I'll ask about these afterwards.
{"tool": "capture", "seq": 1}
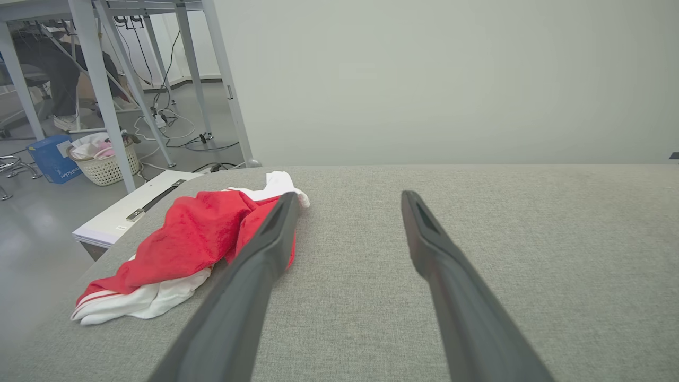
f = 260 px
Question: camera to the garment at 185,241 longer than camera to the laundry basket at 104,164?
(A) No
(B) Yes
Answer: A

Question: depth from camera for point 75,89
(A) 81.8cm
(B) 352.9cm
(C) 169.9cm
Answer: C

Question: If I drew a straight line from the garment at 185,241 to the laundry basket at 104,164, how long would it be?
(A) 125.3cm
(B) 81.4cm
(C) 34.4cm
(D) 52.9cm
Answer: A

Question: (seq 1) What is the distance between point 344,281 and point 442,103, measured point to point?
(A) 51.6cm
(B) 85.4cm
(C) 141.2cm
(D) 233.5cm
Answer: A

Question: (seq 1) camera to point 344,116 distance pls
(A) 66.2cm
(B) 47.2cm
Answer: A

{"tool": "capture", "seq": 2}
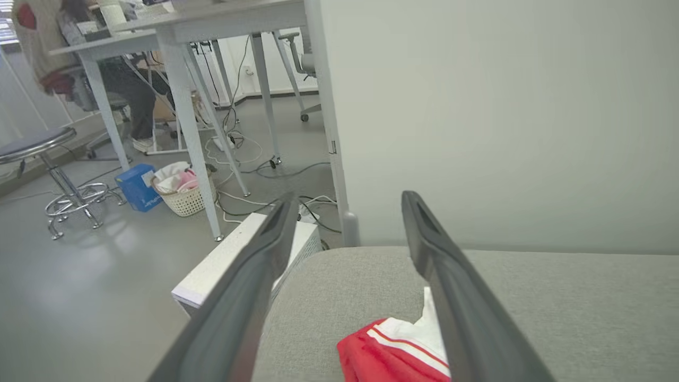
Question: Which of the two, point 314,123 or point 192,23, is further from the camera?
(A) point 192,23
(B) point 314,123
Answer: B

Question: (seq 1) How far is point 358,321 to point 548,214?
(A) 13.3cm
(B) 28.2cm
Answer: B

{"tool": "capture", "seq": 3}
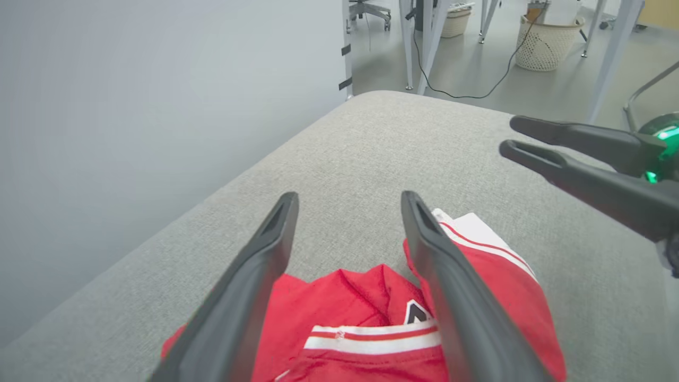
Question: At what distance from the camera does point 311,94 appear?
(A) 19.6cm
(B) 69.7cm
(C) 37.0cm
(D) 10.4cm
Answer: B

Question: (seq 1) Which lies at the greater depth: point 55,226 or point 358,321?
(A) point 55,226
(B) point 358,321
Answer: A

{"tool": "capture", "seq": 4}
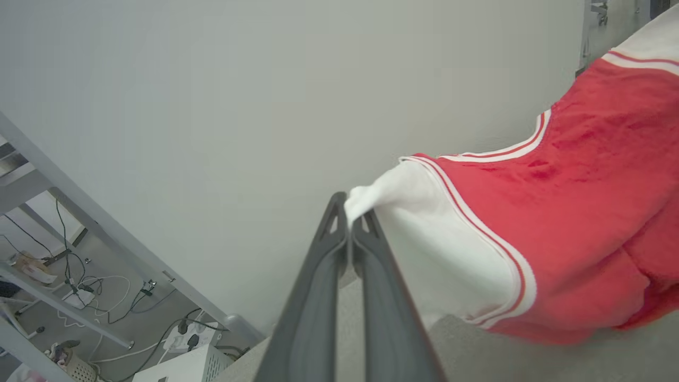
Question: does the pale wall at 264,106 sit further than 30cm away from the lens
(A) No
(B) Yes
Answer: B

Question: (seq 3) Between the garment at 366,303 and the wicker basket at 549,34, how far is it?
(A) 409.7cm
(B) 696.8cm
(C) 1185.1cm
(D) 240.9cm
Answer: D

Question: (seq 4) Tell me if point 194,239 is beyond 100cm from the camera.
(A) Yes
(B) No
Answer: B

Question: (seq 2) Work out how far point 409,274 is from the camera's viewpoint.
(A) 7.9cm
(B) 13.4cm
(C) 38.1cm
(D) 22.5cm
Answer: C

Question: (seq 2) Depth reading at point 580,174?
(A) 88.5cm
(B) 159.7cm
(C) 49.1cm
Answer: C

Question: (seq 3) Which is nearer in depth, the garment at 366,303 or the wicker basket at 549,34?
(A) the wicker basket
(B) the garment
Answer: B

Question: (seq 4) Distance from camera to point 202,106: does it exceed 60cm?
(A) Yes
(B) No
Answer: B

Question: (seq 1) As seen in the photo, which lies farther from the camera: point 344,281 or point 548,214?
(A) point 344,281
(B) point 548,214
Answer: B

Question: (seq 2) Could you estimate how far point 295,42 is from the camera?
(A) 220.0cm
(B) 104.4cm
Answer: A

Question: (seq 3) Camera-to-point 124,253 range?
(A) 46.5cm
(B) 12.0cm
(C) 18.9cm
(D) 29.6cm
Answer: A

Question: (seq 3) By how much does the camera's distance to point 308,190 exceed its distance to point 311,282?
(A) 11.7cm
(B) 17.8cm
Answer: A

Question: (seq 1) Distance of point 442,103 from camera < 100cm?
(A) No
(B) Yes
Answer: B

